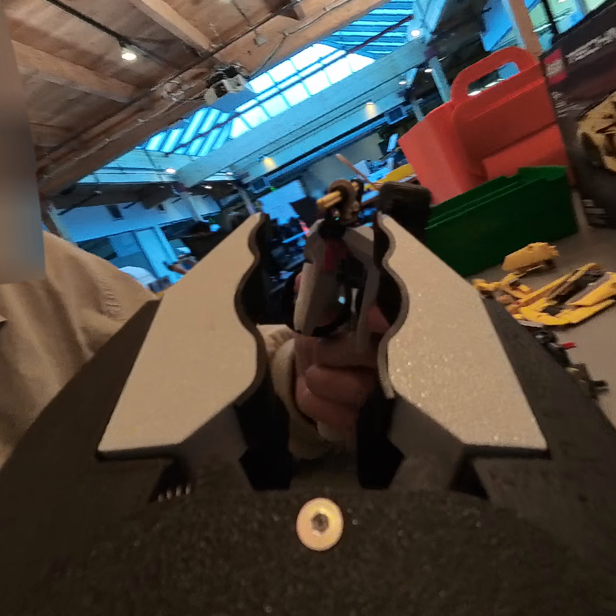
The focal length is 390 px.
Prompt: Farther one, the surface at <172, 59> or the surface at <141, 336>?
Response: The surface at <172, 59>

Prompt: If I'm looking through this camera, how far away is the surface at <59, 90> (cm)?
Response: 413.0 centimeters

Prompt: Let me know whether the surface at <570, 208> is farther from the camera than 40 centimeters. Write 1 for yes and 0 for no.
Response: 1

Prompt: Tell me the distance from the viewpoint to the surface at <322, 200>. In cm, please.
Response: 15.4 centimeters

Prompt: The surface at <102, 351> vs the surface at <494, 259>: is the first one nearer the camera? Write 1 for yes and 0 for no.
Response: 1

